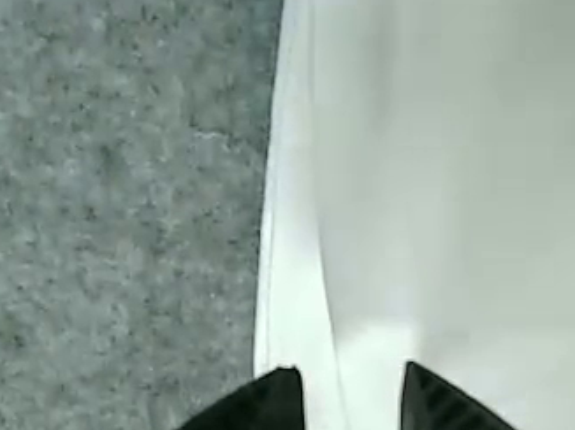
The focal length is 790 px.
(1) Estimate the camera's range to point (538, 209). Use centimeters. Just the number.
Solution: 13.8
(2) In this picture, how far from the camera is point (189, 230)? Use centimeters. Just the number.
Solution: 15.6
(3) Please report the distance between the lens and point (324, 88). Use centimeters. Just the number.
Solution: 13.7
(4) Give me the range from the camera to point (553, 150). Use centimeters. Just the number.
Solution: 13.5
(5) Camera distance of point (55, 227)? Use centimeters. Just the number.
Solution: 15.8
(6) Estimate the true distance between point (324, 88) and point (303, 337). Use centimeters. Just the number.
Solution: 4.9
